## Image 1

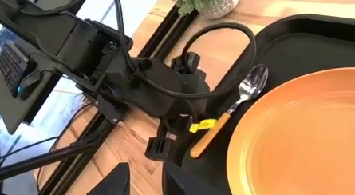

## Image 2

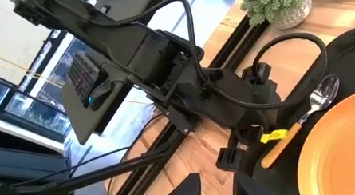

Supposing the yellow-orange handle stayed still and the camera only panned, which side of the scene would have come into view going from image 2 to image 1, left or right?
right
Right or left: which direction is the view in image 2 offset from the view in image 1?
left
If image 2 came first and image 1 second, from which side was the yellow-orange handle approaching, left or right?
right
